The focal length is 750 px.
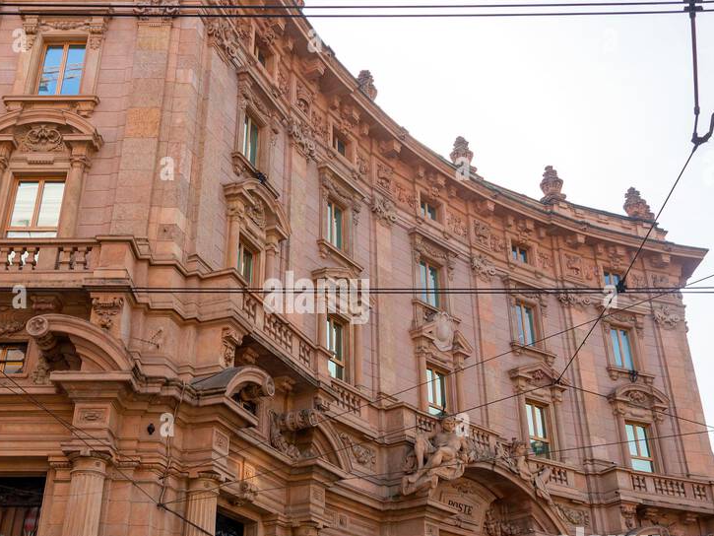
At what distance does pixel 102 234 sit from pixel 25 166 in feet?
10.9

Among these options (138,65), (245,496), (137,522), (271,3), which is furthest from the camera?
(271,3)

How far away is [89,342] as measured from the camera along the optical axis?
13.8 metres

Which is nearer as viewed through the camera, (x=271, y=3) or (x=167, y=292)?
(x=167, y=292)

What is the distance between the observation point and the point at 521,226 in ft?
105

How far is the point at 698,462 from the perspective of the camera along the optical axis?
96.2ft

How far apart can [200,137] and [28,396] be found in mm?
7850

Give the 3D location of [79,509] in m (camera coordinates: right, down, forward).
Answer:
(-4.91, 4.26, 12.58)

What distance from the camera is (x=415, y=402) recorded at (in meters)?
23.7

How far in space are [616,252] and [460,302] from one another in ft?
32.3

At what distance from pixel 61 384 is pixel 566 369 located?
67.6 ft

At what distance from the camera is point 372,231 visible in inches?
1019

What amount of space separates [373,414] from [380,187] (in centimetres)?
909

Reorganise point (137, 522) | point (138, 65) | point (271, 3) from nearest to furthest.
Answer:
1. point (137, 522)
2. point (138, 65)
3. point (271, 3)

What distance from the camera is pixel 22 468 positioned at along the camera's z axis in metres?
13.5

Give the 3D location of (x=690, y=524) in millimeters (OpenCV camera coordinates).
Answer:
(12382, 9552, 27632)

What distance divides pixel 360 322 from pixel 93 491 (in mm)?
11569

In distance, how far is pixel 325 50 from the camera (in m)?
25.8

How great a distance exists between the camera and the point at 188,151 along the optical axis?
1801 centimetres

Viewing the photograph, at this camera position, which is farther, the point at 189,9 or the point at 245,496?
the point at 189,9

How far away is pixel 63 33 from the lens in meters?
19.9

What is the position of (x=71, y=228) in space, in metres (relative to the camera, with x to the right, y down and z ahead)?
(-6.37, -0.88, 16.46)

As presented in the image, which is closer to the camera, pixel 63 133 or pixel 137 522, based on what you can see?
pixel 137 522
